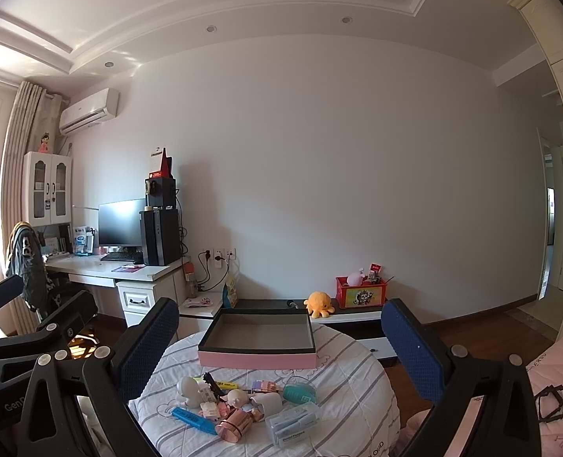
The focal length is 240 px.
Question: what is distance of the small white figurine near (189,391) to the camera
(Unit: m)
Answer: 0.36 metres

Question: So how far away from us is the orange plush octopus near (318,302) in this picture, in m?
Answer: 1.46 metres

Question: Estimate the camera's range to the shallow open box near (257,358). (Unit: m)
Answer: 0.51 metres

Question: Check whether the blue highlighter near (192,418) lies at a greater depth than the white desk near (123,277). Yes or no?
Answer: no

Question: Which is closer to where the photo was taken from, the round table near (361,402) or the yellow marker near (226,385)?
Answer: the round table

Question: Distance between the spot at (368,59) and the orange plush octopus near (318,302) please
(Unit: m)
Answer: 1.98 metres

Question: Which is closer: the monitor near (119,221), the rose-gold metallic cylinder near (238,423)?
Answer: the rose-gold metallic cylinder

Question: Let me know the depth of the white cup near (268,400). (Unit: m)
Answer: 0.36 metres

